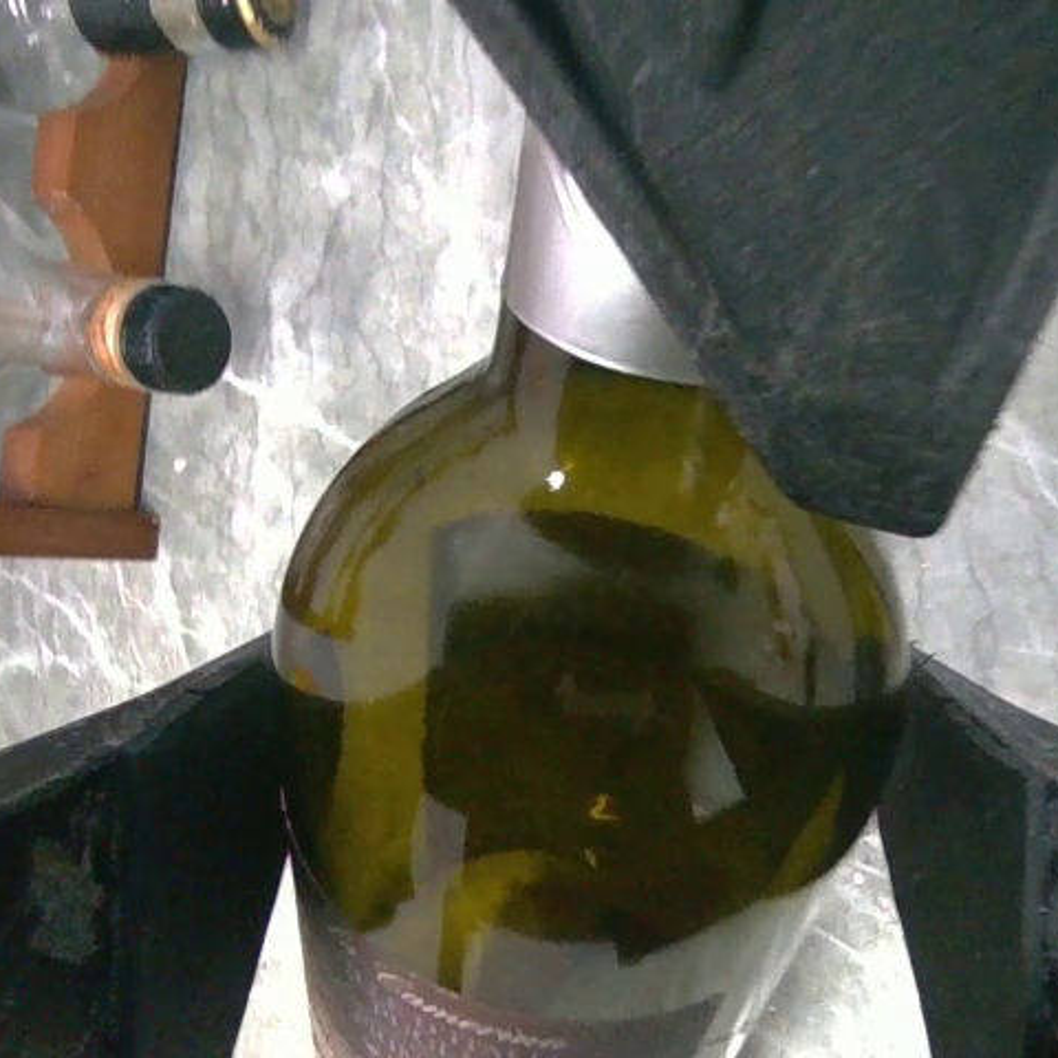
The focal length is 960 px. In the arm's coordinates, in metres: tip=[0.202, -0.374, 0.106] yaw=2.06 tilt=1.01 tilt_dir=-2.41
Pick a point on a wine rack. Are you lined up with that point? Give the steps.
Wine rack: at (62, 512)
Spot straight below the gripper: (589, 646)
Error right in the picture ≈ -0.195 m
Error up in the picture ≈ 0.034 m
Picture right, in the arm's axes = (cos(yaw), sin(yaw)) = (cos(2.06), sin(2.06)) = (-0.470, 0.883)
Picture up, in the arm's axes = (-sin(yaw), cos(yaw)) = (-0.883, -0.470)
Move = error right * picture right + error up * picture up = -0.195 * (-0.470, 0.883) + 0.034 * (-0.883, -0.470) = (0.062, -0.188) m
Goal = tip + move = (0.202, -0.374) + (0.062, -0.188) = (0.264, -0.562) m
Distance to move = sqrt(0.062^2 + (-0.188)^2) = 0.198 m
Lined up (within 0.02 m)? 0.198 >= 0.02, so no
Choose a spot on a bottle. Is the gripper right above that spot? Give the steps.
Bottle: at (594, 655)
Spot straight below the gripper: (589, 646)
Error right in the picture ≈ 0.026 m
Error up in the picture ≈ 0.001 m
Picture right, in the arm's axes = (cos(yaw), sin(yaw)) = (cos(2.06), sin(2.06)) = (-0.470, 0.883)
Picture up, in the arm's axes = (-sin(yaw), cos(yaw)) = (-0.883, -0.470)
Move = error right * picture right + error up * picture up = 0.026 * (-0.470, 0.883) + 0.001 * (-0.883, -0.470) = (-0.013, 0.022) m
Goal = tip + move = (0.202, -0.374) + (-0.013, 0.022) = (0.189, -0.352) m
Distance to move = sqrt((-0.013)^2 + 0.022^2) = 0.026 m
Lined up (within 0.02 m)? 0.026 >= 0.02, so no
